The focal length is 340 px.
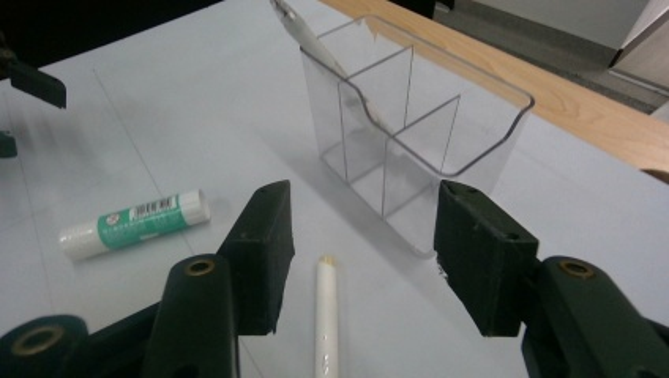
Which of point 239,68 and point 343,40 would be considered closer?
point 343,40

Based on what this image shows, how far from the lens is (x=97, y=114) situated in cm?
35.7

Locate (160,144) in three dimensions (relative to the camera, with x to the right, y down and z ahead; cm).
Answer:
(-16.3, -4.2, 32.1)

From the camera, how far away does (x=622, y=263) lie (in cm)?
21.5

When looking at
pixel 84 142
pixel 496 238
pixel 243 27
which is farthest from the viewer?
pixel 243 27

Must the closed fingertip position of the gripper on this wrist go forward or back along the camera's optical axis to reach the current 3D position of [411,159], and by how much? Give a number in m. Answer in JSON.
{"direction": "forward", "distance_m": 0.061}

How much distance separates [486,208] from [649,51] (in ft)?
6.115

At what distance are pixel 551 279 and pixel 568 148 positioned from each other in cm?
26.7

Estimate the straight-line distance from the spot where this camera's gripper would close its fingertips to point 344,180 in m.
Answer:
0.157

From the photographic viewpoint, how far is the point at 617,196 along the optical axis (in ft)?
0.809

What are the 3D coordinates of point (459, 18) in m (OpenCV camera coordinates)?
(0.604, -0.818, 1.633)

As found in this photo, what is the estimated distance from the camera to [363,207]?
0.850 ft

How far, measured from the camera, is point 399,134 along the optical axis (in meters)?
0.192

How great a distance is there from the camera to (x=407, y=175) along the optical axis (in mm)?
185

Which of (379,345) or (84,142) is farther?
(84,142)

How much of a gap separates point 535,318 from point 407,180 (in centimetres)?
12.4

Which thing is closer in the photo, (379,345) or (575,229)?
(379,345)

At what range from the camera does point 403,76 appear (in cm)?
22.7

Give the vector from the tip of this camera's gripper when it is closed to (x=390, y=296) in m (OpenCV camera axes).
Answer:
(0.027, 0.061, 0.101)

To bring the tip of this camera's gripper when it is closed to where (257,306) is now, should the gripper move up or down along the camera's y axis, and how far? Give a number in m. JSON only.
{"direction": "down", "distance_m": 0.019}

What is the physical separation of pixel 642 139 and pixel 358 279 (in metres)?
0.290

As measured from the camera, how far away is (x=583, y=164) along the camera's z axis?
26.6 centimetres

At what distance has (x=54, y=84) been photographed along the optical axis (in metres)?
0.272

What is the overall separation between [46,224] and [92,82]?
200 mm

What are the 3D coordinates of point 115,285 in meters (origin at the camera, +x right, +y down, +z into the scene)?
(-0.149, 0.067, 0.233)

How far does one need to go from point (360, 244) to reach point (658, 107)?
4.848ft

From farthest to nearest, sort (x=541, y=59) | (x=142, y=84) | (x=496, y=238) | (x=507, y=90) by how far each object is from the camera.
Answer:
(x=541, y=59) → (x=142, y=84) → (x=507, y=90) → (x=496, y=238)
